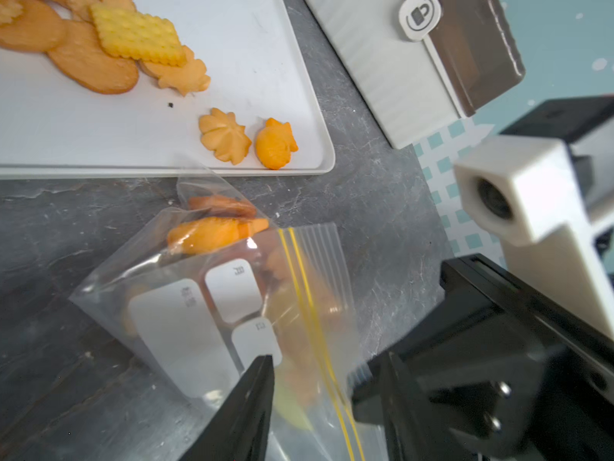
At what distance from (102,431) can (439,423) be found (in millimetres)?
146

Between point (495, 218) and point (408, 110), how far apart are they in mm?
389

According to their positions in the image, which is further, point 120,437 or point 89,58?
point 89,58

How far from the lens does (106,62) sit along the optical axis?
6.41 inches

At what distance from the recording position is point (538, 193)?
7.5 cm

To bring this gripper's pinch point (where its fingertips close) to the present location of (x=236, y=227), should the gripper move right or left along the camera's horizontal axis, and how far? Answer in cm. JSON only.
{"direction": "left", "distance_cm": 4.9}

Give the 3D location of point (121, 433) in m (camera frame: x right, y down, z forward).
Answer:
(-0.087, 0.089, 0.130)

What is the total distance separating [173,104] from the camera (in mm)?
194

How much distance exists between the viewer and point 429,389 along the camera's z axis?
0.358 ft

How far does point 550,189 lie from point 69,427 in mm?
204

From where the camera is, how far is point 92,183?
151mm

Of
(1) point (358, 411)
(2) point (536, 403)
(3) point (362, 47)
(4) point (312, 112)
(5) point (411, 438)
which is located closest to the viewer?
(5) point (411, 438)

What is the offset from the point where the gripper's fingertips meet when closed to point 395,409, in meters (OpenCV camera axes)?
(0.020, 0.002, -0.020)

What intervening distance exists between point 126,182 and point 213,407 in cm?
13.1

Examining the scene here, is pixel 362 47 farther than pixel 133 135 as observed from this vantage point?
Yes

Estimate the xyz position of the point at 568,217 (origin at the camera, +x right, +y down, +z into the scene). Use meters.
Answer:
(0.084, -0.004, 0.077)

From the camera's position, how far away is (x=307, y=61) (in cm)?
35.7

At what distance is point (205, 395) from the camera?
5.61 inches

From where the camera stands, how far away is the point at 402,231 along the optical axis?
0.408 m

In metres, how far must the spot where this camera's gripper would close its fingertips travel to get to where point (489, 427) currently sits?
0.082

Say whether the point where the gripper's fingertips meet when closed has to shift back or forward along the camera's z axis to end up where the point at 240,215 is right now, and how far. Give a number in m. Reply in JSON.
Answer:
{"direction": "forward", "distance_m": 0.069}

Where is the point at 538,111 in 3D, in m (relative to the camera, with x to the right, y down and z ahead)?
(0.090, -0.043, 0.093)

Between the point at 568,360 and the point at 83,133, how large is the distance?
9.93 inches

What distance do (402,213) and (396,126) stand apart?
148 mm

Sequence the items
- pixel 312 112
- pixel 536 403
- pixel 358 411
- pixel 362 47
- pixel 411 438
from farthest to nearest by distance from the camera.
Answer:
pixel 362 47 → pixel 312 112 → pixel 358 411 → pixel 536 403 → pixel 411 438

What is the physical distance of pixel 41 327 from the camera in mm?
123

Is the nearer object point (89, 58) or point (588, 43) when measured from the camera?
point (89, 58)
